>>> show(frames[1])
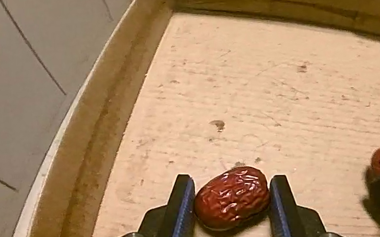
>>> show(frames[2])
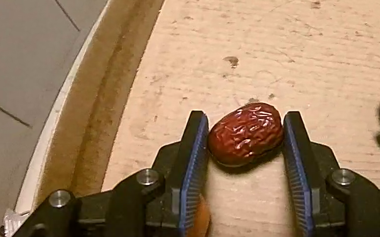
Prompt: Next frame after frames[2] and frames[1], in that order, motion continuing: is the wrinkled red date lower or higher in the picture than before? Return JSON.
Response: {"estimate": "lower"}

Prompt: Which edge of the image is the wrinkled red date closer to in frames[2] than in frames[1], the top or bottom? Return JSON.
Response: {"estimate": "top"}

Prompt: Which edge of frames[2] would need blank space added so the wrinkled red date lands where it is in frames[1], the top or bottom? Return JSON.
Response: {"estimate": "top"}

